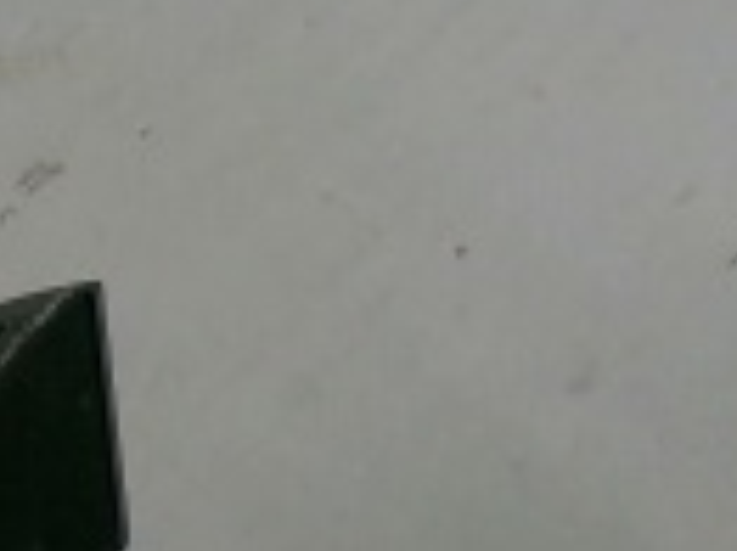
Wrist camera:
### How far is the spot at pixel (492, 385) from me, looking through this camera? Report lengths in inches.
7.3 in

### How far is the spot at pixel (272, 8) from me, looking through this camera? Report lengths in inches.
9.4 in

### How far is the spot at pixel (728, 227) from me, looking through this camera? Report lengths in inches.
7.5 in

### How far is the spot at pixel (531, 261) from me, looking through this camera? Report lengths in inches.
7.7 in

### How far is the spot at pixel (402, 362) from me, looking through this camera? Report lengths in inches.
7.4 in

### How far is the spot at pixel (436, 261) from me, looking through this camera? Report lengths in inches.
7.8 in

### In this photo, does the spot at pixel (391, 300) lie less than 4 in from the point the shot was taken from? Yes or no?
no

